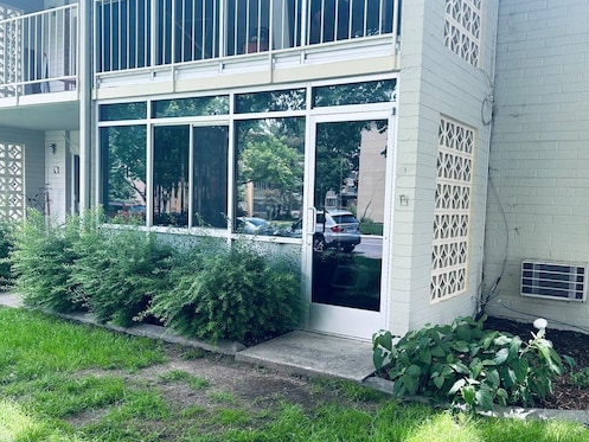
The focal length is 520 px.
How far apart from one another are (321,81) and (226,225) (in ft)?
6.16

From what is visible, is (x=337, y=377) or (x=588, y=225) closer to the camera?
(x=337, y=377)

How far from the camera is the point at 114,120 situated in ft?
23.0

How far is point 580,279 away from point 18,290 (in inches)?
252

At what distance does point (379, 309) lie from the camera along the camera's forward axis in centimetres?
482

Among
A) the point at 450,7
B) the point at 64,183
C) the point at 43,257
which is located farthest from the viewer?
the point at 64,183

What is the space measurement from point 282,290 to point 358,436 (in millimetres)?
2056

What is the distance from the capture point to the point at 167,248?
5.73m

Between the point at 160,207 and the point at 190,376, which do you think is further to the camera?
the point at 160,207

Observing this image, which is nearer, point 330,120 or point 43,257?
point 330,120

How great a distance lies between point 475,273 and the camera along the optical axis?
233 inches

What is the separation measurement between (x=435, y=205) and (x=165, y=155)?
3.33 meters

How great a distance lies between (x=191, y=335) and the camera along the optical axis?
502 centimetres

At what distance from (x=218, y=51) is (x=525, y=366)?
4.62 m

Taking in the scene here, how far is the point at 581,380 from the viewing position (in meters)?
3.91

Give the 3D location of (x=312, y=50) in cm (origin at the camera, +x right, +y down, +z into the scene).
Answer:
(18, -166, 518)

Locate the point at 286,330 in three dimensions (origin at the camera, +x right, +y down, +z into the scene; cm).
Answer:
(-8, 110, 523)

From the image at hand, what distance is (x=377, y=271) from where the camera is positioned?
15.9ft

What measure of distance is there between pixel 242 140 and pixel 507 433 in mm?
3912

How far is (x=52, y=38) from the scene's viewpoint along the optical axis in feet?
33.1

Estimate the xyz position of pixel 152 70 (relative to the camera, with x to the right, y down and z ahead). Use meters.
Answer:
(-1.71, -1.81, 6.55)

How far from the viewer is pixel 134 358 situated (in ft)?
15.1

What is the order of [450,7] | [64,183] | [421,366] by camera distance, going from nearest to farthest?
[421,366] → [450,7] → [64,183]
